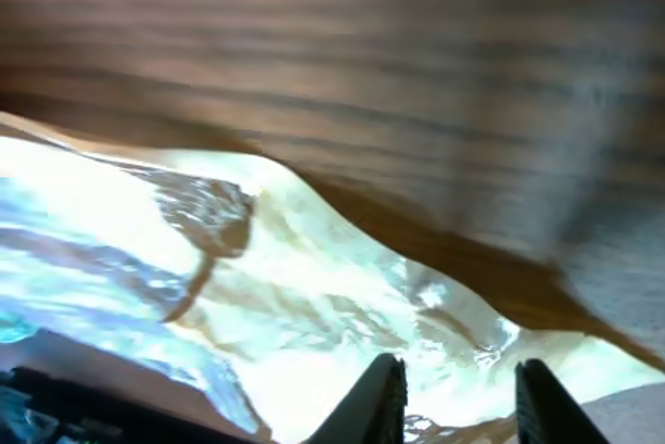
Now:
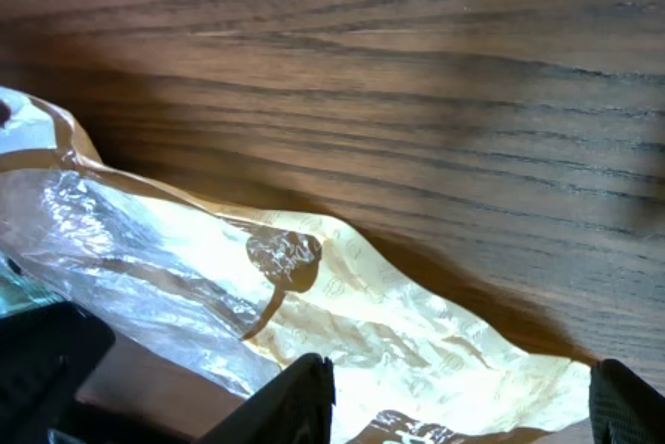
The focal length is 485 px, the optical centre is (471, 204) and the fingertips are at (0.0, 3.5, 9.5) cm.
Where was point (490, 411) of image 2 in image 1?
[483, 399]
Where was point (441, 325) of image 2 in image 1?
[414, 295]
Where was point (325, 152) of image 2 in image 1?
[239, 67]
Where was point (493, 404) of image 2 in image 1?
[487, 390]
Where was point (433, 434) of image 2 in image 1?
[416, 427]
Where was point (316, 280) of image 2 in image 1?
[250, 243]
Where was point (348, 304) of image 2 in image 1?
[296, 272]
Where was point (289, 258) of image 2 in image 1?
[213, 215]
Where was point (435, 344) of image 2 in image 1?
[409, 319]
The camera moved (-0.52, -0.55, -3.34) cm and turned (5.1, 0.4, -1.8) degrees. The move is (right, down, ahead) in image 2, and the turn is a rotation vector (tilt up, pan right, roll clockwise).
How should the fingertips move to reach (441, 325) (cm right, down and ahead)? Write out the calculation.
Match in image 1: (414, 295)
Lens distortion: small
Corrected for the turn = (414, 295) rotated by (-5.1, -0.4, 1.8) degrees = (406, 339)
Disparity in x = 406 - 441 = -35 px
Pixels from centre = 406 - 471 = -65 px
Depth = (focal length * move right - pixels from centre * move ahead) / disparity = (485 * (-0.52) - (-65) * (-3.34)) / (-35) = (-252.2 - 217.1) / (-35) = -469.3 / (-35) = 13.4 cm
Right of the camera = (x - centre x) * depth / focal length = (441 - 471) * 13.4 / 485 = -0.8 cm
Down from the camera = (y - centre y) * depth / focal length = (325 - 204) * 13.4 / 485 = 3.3 cm
From the fingertips = (right, down, depth) - fingertips = (-0.8, 3.3, 13.4) - (0.0, 3.5, 9.5) = (-0.8, -0.2, 3.9) cm
Between the fingers? no
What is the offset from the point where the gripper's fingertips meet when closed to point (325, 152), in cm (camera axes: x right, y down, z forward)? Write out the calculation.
Match in image 1: (239, 67)
Lens distortion: small
Corrected for the turn = (239, 67) rotated by (-5.1, -0.4, 1.8) degrees = (244, 105)
Disparity in x = 244 - 325 = -81 px
Pixels from centre = 244 - 471 = -227 px
Depth = (focal length * move right - pixels from centre * move ahead) / disparity = (485 * (-0.52) - (-227) * (-3.34)) / (-81) = (-252.2 - 758.18) / (-81) = -1010.38 / (-81) = 12.5 cm
Right of the camera = (x - centre x) * depth / focal length = (325 - 471) * 12.5 / 485 = -3.8 cm
Down from the camera = (y - centre y) * depth / focal length = (152 - 204) * 12.5 / 485 = -1.3 cm
From the fingertips = (right, down, depth) - fingertips = (-3.8, -1.3, 12.5) - (0.0, 3.5, 9.5) = (-3.8, -4.8, 3.0) cm
Between the fingers? no
